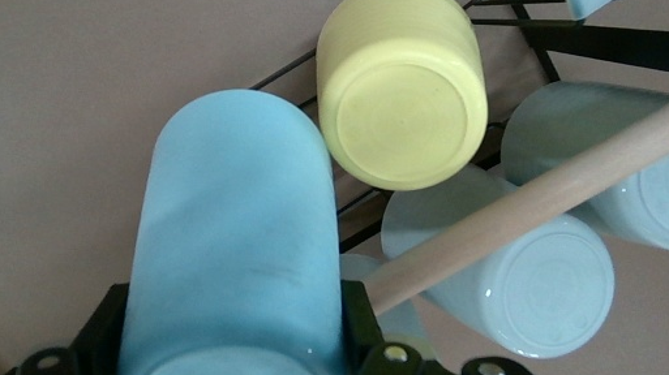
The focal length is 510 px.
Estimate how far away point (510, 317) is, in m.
0.185
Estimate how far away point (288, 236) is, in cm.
13.1
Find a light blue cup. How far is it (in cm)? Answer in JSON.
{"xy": [232, 326], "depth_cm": 11.1}
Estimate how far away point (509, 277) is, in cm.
18.3
